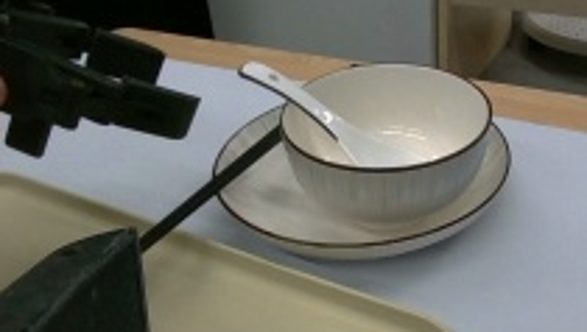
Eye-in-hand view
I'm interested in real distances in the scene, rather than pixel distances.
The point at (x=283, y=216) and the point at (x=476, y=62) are 1.60 m apart.
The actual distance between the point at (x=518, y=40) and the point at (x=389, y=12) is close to 0.68 m.
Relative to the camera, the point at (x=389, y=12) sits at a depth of 1.60 m.
